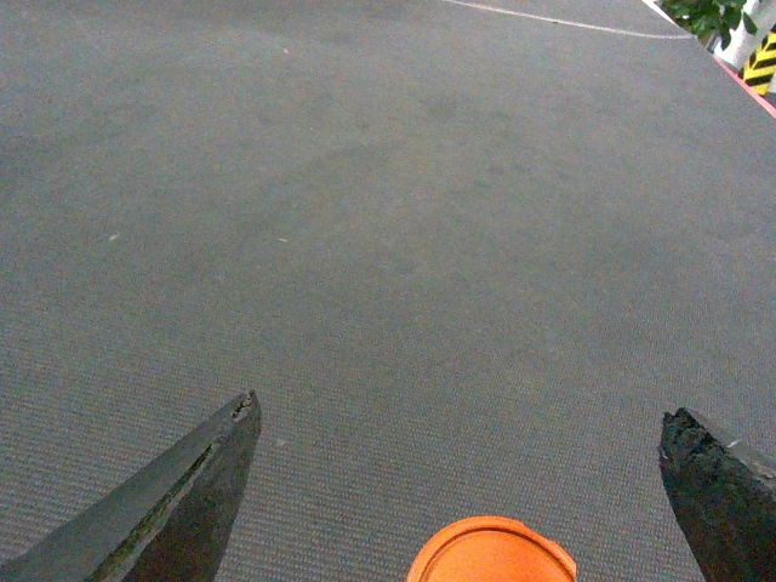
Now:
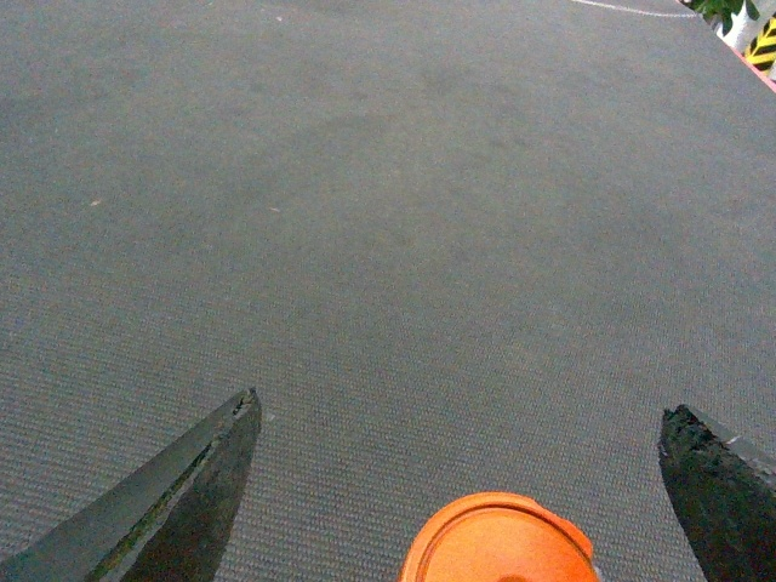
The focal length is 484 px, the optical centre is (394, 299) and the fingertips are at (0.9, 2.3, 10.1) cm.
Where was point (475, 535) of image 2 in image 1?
[471, 556]
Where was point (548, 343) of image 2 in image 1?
[546, 367]
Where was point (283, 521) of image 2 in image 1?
[293, 543]
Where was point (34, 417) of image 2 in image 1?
[60, 444]
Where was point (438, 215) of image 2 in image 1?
[439, 242]
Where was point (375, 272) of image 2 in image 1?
[379, 300]
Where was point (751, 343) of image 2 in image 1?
[743, 364]
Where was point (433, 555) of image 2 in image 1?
[431, 576]
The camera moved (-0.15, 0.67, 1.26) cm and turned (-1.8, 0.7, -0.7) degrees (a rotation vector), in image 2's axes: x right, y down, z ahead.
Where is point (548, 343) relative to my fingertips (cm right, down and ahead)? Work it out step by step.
Same point in image 1: (546, 367)
Lens distortion: small
Corrected for the turn = (546, 367) rotated by (1.8, -0.7, 0.7) degrees = (538, 353)
Shift in x = 538 − 548 = -10 px
Pixels from centre = 538 − 394 = 144 px
Depth = (focal length × move right − pixels from centre × move ahead) / shift = (484 × (-0.15) − 144 × 1.26) / (-10) = (-72.6 − 181.44) / (-10) = -254.04 / (-10) = 25.4 cm
Right of the camera = (x − centre x) × depth / focal length = (548 − 394) × 25.4 / 484 = 8.1 cm
Down from the camera = (y − centre y) × depth / focal length = (343 − 299) × 25.4 / 484 = 2.3 cm
Offset = (right, down, depth) − fingertips = (8.1, 2.3, 25.4) − (0.9, 2.3, 10.1) = (7.2, 0.0, 15.3) cm
Is that point where the fingertips would close? no
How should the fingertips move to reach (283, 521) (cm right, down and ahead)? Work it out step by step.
Same point in image 1: (293, 543)
Lens distortion: small
Corrected for the turn = (293, 543) rotated by (1.8, -0.7, 0.7) degrees = (286, 524)
Shift in x = 286 − 283 = 3 px, too small to triangulate
Depth ≈ 16.8 cm
Right of the camera = (x − centre x) × depth / focal length = (283 − 394) × 16.8 / 484 = -3.9 cm
Down from the camera = (y − centre y) × depth / focal length = (521 − 299) × 16.8 / 484 = 7.7 cm
Offset = (right, down, depth) − fingertips = (-3.9, 7.7, 16.8) − (0.9, 2.3, 10.1) = (-4.8, 5.4, 6.7) cm
Is that point where the fingertips would close? no
